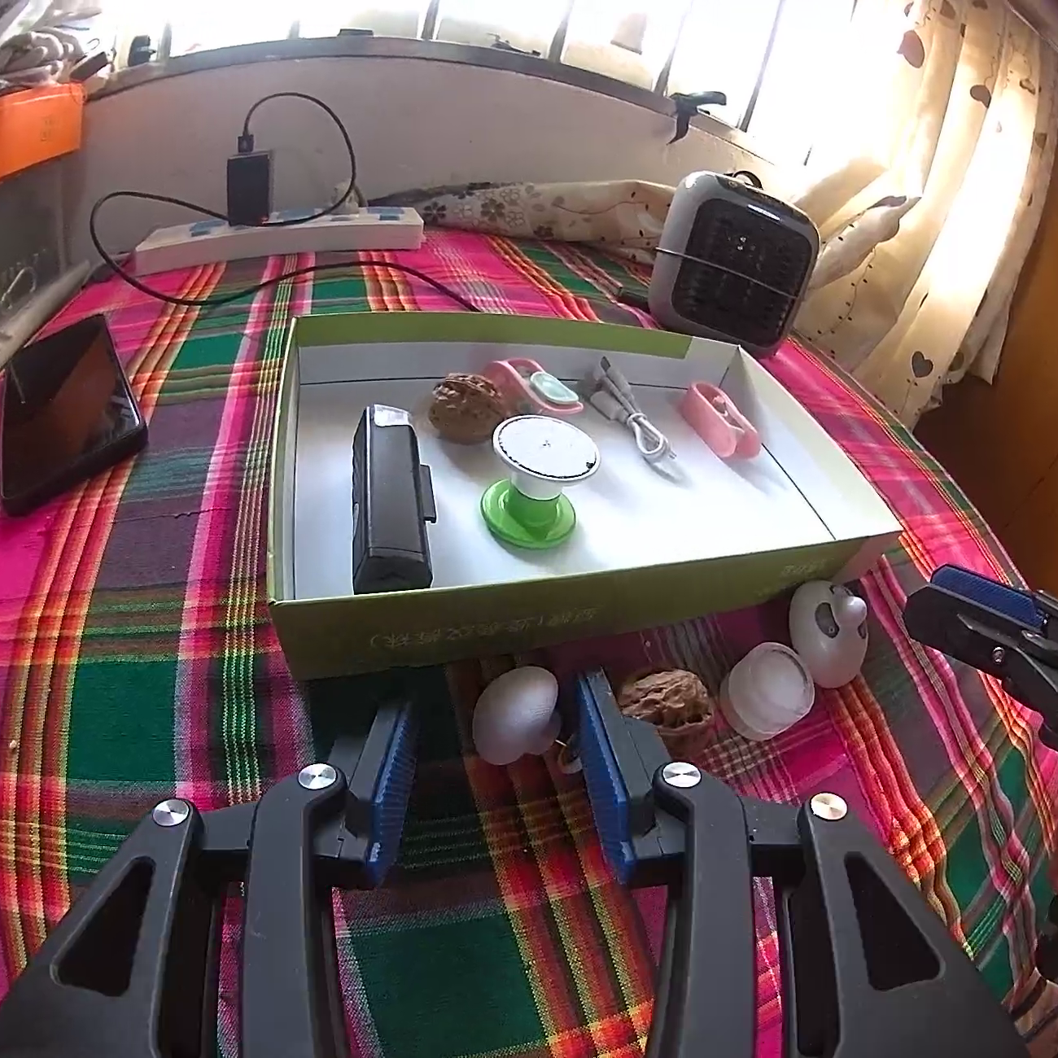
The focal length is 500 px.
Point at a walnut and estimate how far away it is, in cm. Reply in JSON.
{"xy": [465, 409], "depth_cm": 18.0}
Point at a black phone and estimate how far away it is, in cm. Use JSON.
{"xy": [90, 427], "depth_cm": 15.7}
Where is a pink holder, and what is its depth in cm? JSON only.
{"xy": [706, 405], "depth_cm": 22.6}
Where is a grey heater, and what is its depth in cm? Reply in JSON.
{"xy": [737, 255], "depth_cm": 27.7}
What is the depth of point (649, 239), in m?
0.456
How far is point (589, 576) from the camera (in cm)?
11.6
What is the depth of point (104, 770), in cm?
9.3
